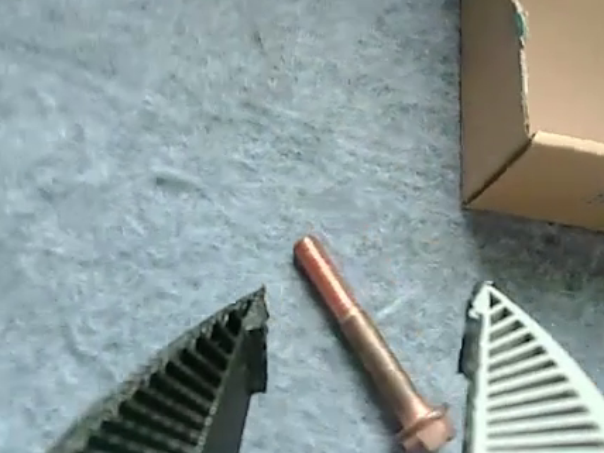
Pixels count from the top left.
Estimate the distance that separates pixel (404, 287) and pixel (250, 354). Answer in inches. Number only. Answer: 4.1
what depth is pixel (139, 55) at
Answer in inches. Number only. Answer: 9.1
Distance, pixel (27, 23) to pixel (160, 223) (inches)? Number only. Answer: 3.6
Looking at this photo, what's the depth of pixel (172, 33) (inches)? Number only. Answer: 9.3
